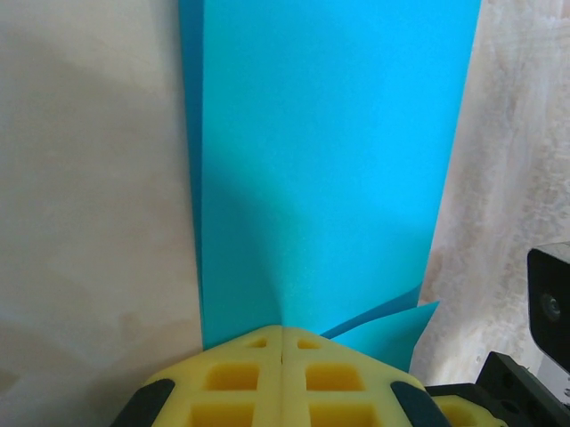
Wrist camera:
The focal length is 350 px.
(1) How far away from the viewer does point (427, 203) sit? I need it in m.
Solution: 0.128 m
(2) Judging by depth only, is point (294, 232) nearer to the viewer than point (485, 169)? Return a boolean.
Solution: true
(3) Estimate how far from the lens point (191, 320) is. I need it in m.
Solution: 0.075 m
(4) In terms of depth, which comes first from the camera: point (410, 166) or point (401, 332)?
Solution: point (410, 166)
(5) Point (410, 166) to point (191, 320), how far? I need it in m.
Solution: 0.083 m
